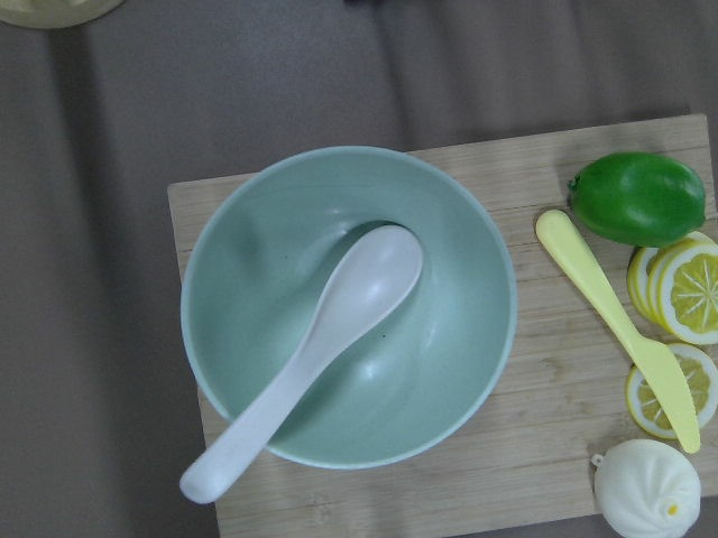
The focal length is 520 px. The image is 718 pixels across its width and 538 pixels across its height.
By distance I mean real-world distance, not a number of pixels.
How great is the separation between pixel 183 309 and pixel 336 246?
0.275ft

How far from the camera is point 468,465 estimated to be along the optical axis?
321 millimetres

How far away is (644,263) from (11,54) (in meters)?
0.41

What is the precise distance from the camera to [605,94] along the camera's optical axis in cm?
32.5

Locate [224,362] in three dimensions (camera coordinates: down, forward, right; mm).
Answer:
(41, 222, -58)

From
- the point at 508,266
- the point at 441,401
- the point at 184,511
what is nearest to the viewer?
the point at 508,266

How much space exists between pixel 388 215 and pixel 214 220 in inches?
3.35

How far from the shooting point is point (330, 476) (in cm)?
31.9

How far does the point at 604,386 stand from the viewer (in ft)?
1.05

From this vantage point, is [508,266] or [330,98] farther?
[330,98]

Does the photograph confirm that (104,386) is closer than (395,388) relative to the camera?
No

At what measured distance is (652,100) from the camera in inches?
12.82

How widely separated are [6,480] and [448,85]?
37.4 cm

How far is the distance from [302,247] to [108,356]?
0.16 metres

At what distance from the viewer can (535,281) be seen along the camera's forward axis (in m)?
0.32

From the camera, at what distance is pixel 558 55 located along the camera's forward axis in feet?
1.06

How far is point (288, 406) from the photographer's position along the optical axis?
0.717ft

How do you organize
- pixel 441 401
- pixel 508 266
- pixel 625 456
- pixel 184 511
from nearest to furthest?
pixel 508 266 < pixel 441 401 < pixel 625 456 < pixel 184 511

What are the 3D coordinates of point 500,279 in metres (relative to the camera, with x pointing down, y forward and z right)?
(0.005, 0.216, 0.058)

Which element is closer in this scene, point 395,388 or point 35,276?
point 395,388

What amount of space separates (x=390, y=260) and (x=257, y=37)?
17.6 centimetres

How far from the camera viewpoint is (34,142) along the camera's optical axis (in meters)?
0.32

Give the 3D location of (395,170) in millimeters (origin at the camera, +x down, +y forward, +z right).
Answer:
(-39, 207, 14)
